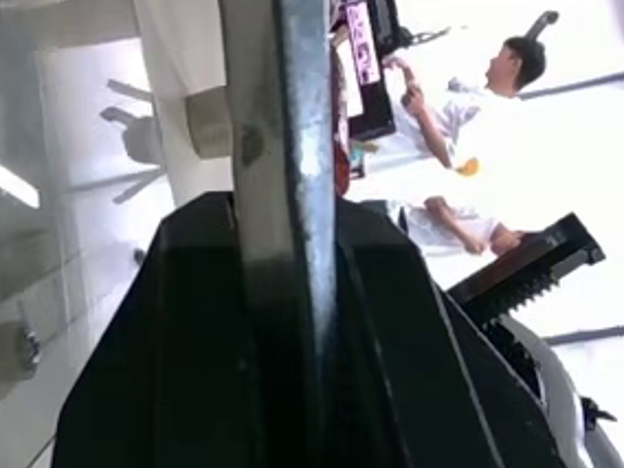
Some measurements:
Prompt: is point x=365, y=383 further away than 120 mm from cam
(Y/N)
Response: N

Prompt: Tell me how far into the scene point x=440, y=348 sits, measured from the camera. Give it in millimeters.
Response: 69 mm

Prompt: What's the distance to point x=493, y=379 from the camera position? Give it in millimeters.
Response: 71 mm

